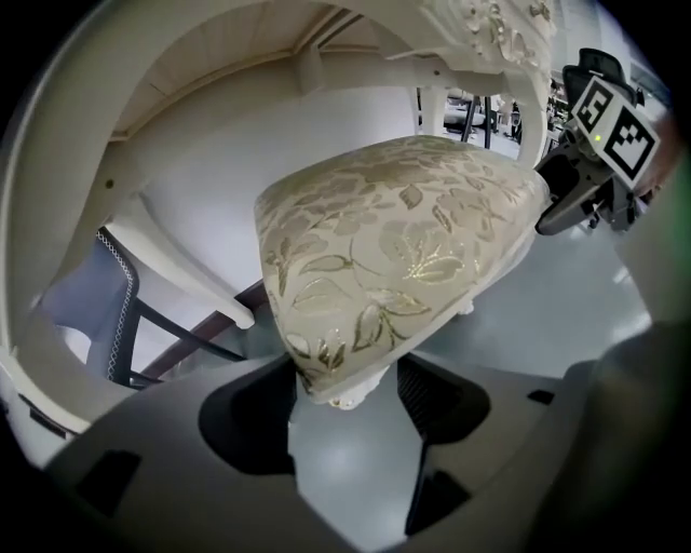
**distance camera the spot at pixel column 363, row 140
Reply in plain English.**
391 millimeters, roughly.

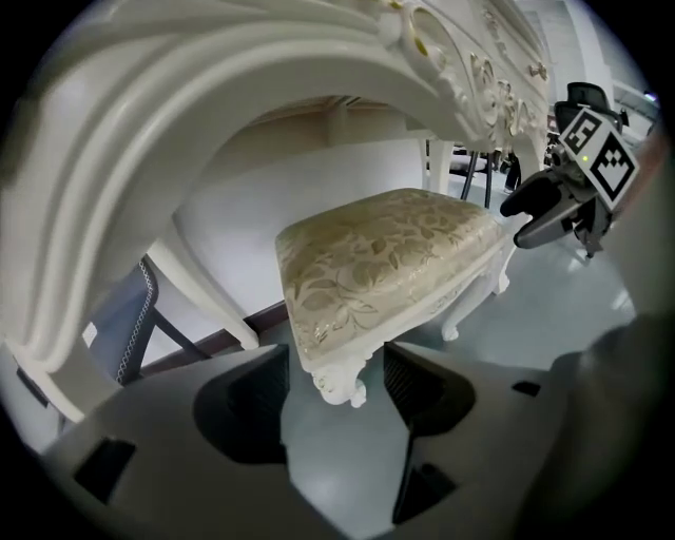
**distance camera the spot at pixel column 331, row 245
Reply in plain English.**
194 millimeters, roughly.

